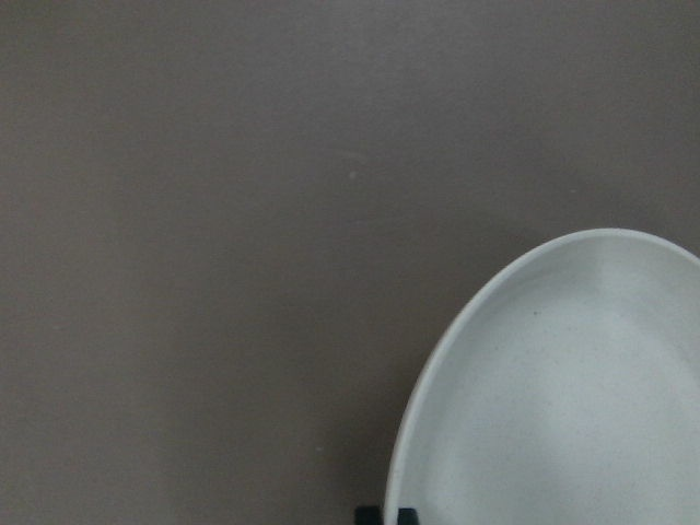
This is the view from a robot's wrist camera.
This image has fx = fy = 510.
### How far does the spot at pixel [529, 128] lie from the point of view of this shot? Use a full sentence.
The estimated depth of the spot at pixel [529, 128] from the camera is 11.5 inches.

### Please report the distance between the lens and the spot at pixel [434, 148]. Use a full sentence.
The distance between the lens and the spot at pixel [434, 148] is 10.4 inches.

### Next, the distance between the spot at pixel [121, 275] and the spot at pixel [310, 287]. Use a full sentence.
A string stretched from the spot at pixel [121, 275] to the spot at pixel [310, 287] would measure 3.1 inches.

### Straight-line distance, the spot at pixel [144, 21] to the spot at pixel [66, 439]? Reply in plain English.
Straight-line distance, the spot at pixel [144, 21] to the spot at pixel [66, 439]: 6.6 inches.

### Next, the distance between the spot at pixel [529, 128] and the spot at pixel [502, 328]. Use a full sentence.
The straight-line distance between the spot at pixel [529, 128] and the spot at pixel [502, 328] is 5.7 inches.

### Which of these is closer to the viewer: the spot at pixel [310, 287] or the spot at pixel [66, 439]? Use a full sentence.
In the comparison between the spot at pixel [310, 287] and the spot at pixel [66, 439], the closer to the camera is the spot at pixel [66, 439].

